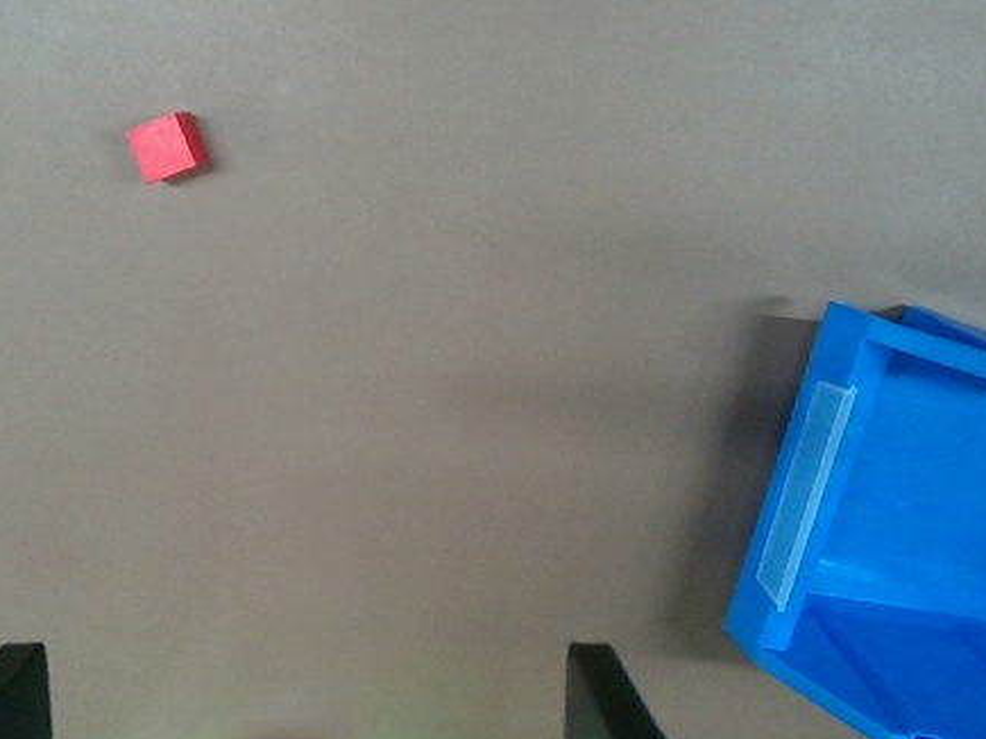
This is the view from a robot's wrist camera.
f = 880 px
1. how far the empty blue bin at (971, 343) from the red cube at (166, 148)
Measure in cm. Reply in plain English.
Measured point to point, the empty blue bin and the red cube are 50cm apart.
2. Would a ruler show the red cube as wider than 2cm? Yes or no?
yes
